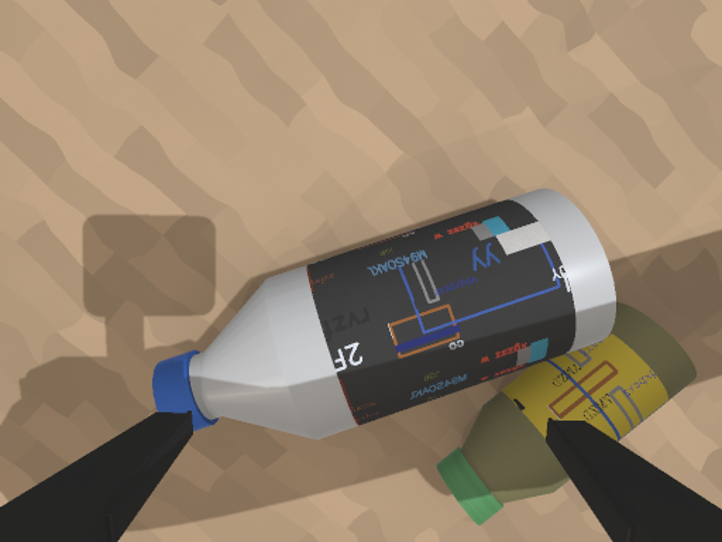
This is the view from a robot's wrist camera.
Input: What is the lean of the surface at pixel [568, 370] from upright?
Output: approximately 28°
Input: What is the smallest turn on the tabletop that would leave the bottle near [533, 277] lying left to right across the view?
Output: approximately 18°
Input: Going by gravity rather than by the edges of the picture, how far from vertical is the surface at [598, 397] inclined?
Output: approximately 67°
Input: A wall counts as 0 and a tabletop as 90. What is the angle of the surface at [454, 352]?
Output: approximately 76°
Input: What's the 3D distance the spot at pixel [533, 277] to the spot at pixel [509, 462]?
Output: approximately 8.3 centimetres
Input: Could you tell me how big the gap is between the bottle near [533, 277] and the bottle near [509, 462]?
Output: approximately 0.5 centimetres
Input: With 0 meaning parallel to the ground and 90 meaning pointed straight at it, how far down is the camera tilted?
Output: approximately 82°
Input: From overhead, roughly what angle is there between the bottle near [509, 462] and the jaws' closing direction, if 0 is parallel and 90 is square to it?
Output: approximately 39°
